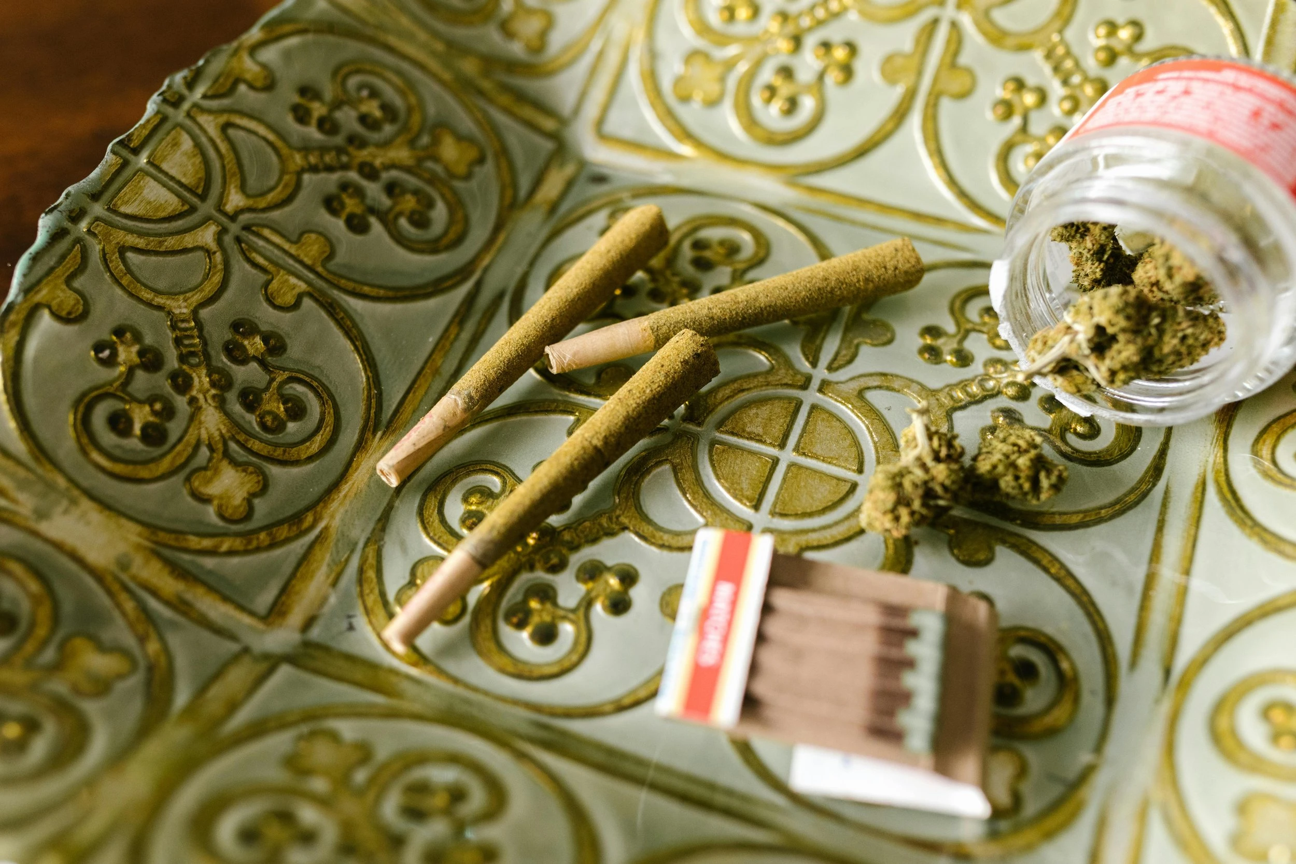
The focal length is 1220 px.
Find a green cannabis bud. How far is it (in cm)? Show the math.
Location: (1121, 340)
Edge pixels: (1028, 355), (1222, 324)
Apparent size = √((1222 − 1028)² + (355 − 324)²) = 196 px
True size ≈ 4.0 cm
Depth = focal length × true size / apparent size = 1220 × 4.0 / 196 = 24.9 cm
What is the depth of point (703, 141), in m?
0.327
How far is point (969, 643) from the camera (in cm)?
23.1
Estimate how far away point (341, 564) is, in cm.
25.8
